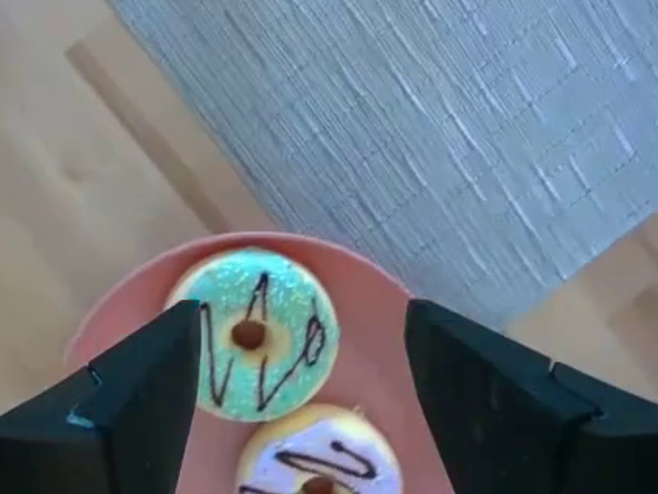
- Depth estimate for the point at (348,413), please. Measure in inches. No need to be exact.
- About 10 in.
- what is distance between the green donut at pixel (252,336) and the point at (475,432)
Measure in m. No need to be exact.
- About 0.15 m.
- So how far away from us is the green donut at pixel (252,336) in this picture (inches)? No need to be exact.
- About 9 in.
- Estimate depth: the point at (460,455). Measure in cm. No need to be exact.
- About 9 cm.
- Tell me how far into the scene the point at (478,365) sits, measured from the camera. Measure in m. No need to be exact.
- About 0.08 m.
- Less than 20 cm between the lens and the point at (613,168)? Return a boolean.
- False
